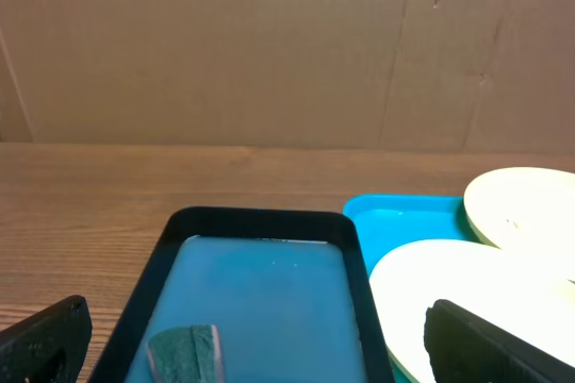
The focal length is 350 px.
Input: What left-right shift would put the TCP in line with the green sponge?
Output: left 51 millimeters
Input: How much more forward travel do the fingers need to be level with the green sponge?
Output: about 93 millimeters
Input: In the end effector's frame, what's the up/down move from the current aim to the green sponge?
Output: down 128 millimeters
